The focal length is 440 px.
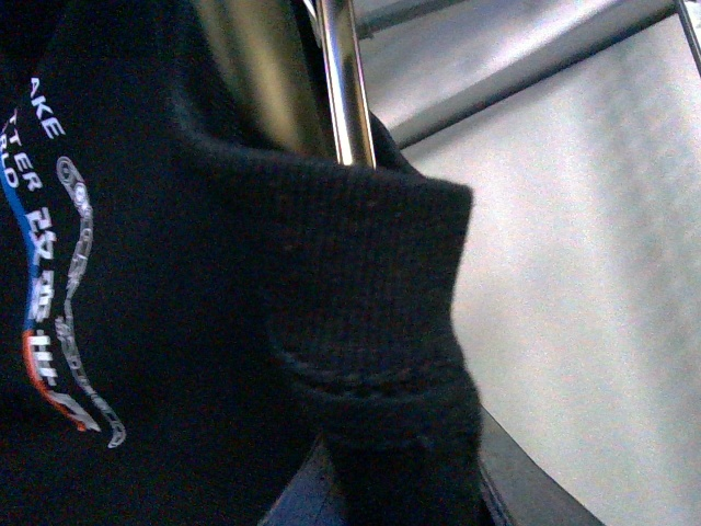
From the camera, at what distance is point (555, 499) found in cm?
6.1

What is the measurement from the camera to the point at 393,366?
0.061 metres

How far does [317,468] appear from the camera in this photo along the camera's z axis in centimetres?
6.4

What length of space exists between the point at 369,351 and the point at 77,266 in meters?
0.214

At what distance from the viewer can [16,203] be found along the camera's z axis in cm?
22.7

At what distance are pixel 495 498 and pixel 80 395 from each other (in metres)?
0.237

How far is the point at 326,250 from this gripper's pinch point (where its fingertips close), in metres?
0.049

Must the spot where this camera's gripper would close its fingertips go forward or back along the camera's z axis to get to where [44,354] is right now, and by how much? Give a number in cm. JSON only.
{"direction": "forward", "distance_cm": 13.3}

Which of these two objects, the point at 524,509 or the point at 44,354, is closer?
the point at 524,509

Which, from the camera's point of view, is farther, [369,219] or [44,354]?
[44,354]

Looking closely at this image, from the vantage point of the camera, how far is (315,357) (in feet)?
0.201

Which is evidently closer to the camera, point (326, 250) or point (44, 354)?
point (326, 250)

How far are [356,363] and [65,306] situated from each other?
0.734ft

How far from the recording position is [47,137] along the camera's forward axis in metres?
0.209

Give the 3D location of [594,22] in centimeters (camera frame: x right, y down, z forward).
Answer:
(53.7, -54.3, 95.3)

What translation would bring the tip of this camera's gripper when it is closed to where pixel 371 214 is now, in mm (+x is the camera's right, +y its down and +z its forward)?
(-5, -30, -42)

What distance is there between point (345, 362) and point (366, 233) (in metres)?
0.018

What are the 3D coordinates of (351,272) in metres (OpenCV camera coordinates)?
(0.000, 0.001, 0.060)

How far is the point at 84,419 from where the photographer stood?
0.772ft

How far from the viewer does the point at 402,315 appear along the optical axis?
0.062 metres

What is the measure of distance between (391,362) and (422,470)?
1.7 centimetres

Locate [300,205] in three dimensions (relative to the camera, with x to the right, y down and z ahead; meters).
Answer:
(-0.007, -0.008, 0.059)

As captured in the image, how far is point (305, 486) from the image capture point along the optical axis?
62mm
